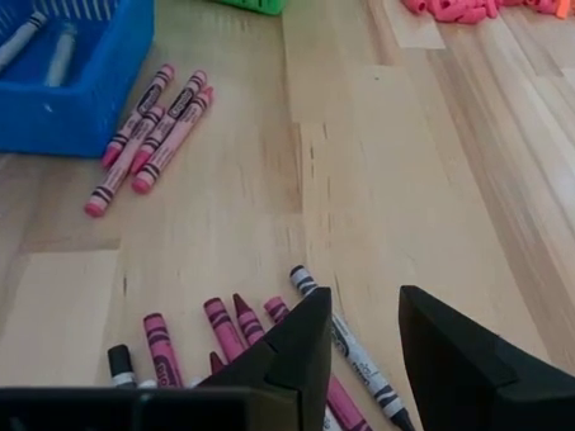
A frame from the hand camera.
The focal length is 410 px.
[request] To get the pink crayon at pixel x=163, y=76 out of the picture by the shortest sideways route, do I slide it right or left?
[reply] left
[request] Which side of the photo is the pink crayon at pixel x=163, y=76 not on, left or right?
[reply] right
